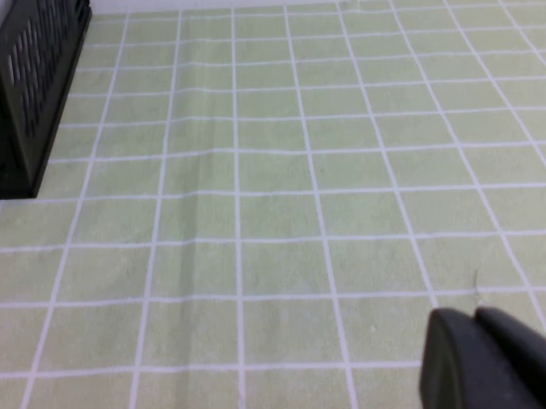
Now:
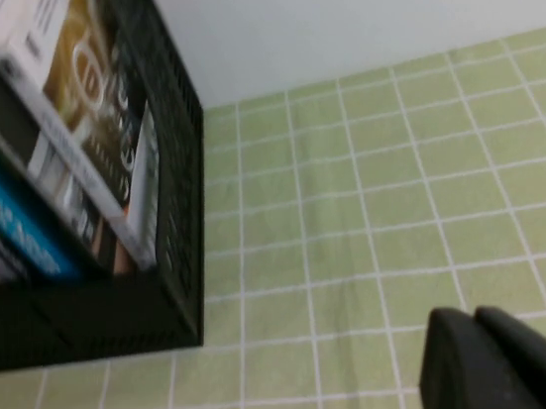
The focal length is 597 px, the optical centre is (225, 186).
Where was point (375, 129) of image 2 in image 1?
[259, 47]
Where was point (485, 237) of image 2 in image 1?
[344, 133]
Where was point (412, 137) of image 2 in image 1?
[293, 57]
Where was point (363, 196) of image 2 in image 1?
[236, 94]
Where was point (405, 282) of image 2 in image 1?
[262, 160]
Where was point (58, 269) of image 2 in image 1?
out of view
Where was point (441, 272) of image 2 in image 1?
[297, 155]
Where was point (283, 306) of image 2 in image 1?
[134, 169]
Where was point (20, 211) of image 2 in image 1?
out of view
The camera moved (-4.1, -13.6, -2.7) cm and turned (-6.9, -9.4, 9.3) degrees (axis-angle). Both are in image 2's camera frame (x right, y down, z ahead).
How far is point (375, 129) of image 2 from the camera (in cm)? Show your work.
Same point in image 1: (259, 47)
Lens distortion: small
With the camera's turn undone = (259, 47) rotated by (6.9, 9.4, -9.3) degrees = (331, -47)
Disparity in y = -47 - 129 = -176 px
Pixels from centre = -47 - 186 = -233 px
Depth = (focal length * move down - pixels from centre * move ahead) / disparity = (597 * (-13.6) - (-233) * (-2.7)) / (-176) = (-8119.2 - 629.1) / (-176) = -8748.3 / (-176) = 49.7 cm
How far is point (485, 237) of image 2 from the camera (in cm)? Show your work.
Same point in image 1: (344, 133)
Lens distortion: small
With the camera's turn undone = (344, 133) rotated by (6.9, 9.4, -9.3) degrees = (436, 27)
Disparity in y = 27 - 237 = -210 px
Pixels from centre = 27 - 186 = -159 px
Depth = (focal length * move down - pixels from centre * move ahead) / disparity = (597 * (-13.6) - (-159) * (-2.7)) / (-210) = (-8119.2 - 429.3) / (-210) = -8548.5 / (-210) = 40.7 cm
